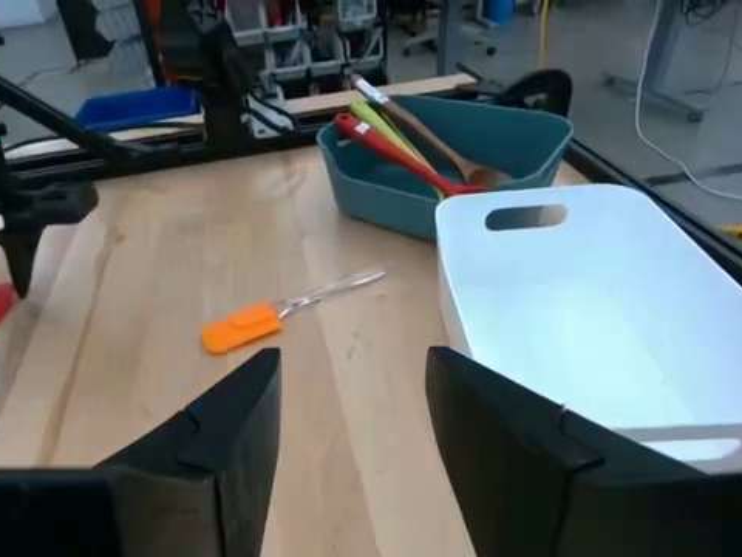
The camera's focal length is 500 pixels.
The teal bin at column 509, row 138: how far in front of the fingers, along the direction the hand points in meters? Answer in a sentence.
That'd be 0.396 metres.
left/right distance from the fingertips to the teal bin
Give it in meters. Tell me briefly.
About 0.183 metres right, I think.
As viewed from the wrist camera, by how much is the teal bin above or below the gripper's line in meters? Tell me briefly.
Approximately 0.016 metres up.
